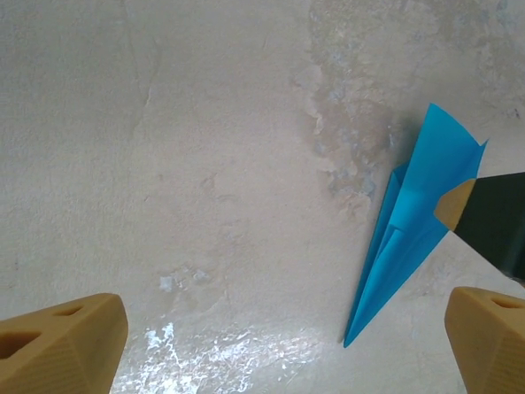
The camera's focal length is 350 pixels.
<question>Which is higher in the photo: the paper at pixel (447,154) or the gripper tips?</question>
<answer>the paper at pixel (447,154)</answer>
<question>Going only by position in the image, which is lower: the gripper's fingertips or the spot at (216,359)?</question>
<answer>the spot at (216,359)</answer>
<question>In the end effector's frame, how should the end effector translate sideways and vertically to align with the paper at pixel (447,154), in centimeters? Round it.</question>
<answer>right: 14 cm and down: 3 cm</answer>
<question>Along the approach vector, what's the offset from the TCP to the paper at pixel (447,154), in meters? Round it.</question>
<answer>around 0.20 m</answer>
